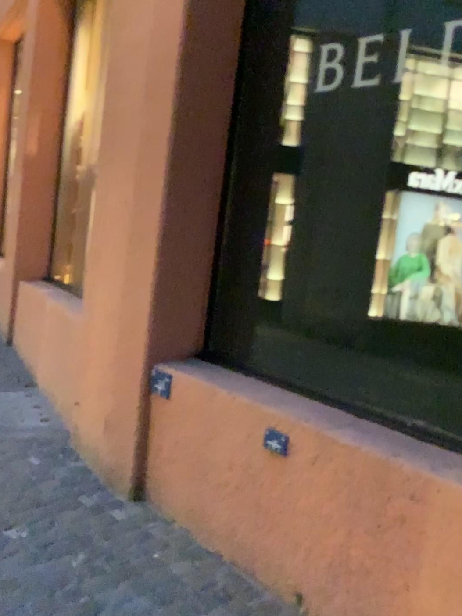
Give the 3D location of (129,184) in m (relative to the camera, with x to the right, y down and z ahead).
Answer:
(-0.47, -0.58, 3.20)

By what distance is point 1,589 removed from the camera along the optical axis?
2.34 metres

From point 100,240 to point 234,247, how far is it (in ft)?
2.35

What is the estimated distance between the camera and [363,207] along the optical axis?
8.44ft

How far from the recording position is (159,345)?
3126 millimetres

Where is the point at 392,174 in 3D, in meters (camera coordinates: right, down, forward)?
(0.58, -0.48, 2.47)

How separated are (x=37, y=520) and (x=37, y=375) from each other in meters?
2.14

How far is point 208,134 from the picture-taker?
309cm

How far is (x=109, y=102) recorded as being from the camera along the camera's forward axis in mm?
3492

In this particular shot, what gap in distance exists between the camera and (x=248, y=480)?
2588 millimetres

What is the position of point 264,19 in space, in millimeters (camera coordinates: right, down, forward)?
(147, -1267, 3018)

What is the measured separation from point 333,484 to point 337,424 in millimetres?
205

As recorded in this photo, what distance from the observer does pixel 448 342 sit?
2284mm

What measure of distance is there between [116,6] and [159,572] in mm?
2785

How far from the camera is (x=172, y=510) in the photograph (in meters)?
2.97

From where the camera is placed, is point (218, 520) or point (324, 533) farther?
point (218, 520)

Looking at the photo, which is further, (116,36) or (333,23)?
(116,36)

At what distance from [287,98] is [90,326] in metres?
1.50

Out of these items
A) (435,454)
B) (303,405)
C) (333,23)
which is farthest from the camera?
(333,23)

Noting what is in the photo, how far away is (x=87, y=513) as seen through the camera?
297cm

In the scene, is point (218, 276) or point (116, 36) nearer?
point (218, 276)

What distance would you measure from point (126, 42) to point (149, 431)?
190cm

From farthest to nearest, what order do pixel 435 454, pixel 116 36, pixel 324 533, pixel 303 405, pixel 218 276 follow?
pixel 116 36 > pixel 218 276 > pixel 303 405 > pixel 324 533 > pixel 435 454
